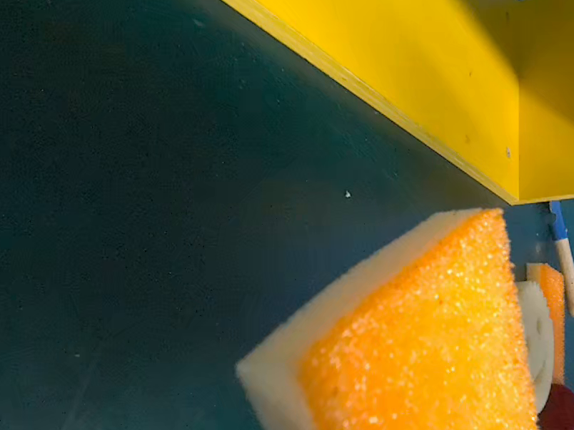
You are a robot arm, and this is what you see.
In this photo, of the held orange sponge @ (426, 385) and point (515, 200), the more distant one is point (515, 200).
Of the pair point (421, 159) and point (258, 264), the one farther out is point (421, 159).
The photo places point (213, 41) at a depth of 8.3 in.
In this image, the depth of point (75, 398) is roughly 6.4 in.
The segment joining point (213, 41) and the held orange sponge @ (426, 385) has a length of 6.5 in.
